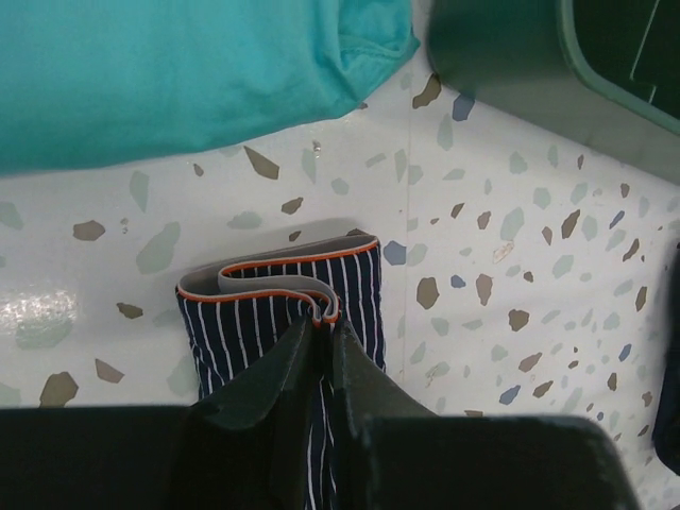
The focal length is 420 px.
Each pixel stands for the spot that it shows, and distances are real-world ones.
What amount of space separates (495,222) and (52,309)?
0.217 meters

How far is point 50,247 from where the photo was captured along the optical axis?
15.2cm

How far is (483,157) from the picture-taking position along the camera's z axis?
0.221 m

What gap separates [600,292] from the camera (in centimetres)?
29.4

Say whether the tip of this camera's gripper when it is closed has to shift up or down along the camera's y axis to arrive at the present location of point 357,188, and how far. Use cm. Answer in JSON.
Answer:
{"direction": "up", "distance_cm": 5.7}

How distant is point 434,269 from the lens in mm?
227

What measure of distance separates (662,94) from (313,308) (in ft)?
0.656

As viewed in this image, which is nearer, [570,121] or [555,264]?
[570,121]

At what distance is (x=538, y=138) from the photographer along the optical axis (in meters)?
0.233

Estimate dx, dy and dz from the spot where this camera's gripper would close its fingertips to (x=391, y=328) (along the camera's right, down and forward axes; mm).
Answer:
(32, 14, 78)

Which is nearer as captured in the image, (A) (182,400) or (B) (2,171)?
(B) (2,171)

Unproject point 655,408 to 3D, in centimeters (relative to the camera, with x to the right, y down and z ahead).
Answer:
(28.0, 13.6, 37.2)

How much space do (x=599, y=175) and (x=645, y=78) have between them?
0.068 m

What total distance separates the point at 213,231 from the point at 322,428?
0.091 m

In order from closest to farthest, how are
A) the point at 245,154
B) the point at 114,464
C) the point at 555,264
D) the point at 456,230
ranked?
the point at 114,464 → the point at 245,154 → the point at 456,230 → the point at 555,264

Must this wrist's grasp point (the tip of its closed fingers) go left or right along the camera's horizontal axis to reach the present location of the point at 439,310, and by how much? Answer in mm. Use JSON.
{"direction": "right", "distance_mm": 61}

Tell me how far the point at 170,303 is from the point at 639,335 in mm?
350

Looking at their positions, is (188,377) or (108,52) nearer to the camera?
(108,52)

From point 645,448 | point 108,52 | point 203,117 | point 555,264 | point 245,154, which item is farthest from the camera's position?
point 645,448

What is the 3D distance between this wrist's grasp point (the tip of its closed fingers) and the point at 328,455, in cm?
5.3

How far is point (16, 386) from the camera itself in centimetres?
15.9

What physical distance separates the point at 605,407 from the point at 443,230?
24.0 cm

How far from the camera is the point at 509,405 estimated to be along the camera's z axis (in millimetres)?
285

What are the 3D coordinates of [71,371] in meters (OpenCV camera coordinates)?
(-0.111, 0.046, 0.165)

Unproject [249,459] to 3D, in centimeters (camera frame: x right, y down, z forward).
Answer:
(-1.3, 2.6, 5.3)

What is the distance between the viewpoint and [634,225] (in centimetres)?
29.1

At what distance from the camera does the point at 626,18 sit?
158 mm
